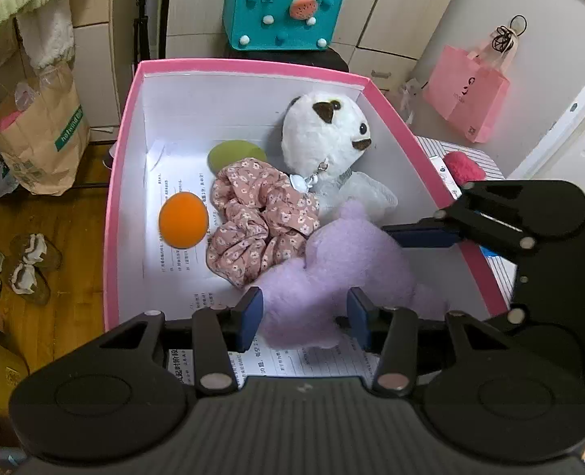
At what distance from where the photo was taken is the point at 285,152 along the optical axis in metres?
0.25

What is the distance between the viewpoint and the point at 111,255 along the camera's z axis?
11.2 centimetres

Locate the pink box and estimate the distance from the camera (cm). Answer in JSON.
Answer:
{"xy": [118, 168], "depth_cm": 13.2}

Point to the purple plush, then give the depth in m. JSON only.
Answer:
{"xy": [339, 273], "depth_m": 0.170}

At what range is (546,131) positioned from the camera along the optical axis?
0.63 meters

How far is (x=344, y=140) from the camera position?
0.745 ft

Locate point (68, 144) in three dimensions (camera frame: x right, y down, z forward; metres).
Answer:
(-0.675, -0.268, 0.691)

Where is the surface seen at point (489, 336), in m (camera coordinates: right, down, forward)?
(0.061, 0.032, 0.076)

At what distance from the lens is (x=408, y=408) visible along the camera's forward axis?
0.162 ft

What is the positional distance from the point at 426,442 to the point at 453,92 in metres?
1.15

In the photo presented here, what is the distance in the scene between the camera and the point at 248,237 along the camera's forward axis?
0.21m

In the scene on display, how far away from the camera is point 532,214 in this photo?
0.390 ft

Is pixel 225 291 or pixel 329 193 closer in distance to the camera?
pixel 225 291

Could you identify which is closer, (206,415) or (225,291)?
(206,415)

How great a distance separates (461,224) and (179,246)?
190 mm

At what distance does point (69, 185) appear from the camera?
0.74m

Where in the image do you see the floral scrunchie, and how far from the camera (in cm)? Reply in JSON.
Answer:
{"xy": [255, 216], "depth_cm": 21.2}

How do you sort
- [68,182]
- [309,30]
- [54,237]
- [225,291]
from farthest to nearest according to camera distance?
[54,237], [68,182], [309,30], [225,291]

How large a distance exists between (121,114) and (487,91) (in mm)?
1335

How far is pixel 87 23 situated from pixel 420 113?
131.7 centimetres
